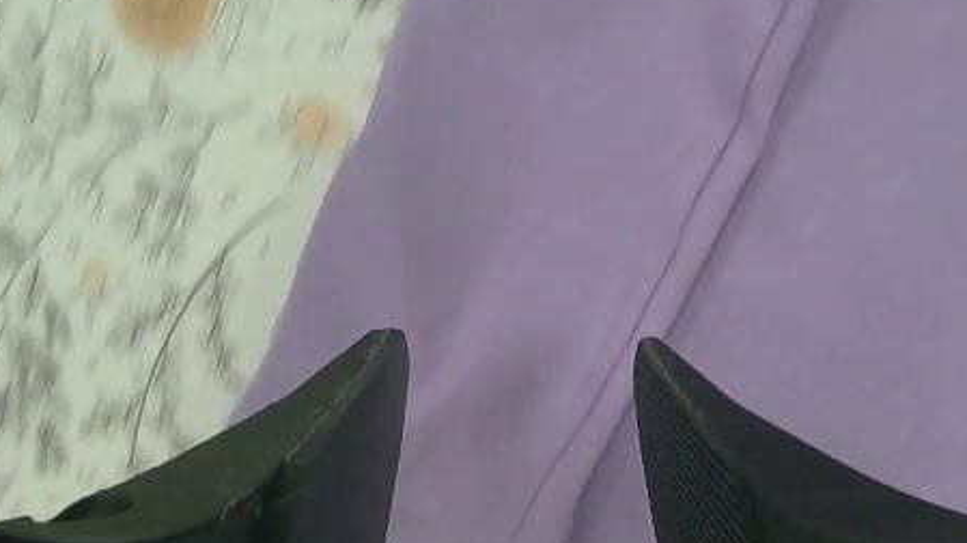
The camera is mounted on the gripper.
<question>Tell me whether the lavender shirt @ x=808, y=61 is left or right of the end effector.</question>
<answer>Right.</answer>
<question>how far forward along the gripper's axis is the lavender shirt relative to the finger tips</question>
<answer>Approximately 10 cm.</answer>
